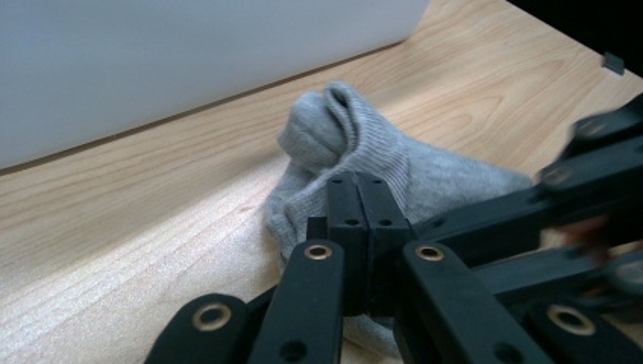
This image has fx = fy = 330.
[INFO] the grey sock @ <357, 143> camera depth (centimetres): 10.0
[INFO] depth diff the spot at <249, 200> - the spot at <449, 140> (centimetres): -6.1
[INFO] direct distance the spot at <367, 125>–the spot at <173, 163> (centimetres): 8.2
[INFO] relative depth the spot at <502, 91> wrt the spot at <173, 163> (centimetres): 11.6
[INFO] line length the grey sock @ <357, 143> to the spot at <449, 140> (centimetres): 11.3
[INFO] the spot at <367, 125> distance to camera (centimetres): 10.0
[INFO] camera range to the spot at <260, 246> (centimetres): 12.1
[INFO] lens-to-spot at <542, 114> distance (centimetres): 24.4
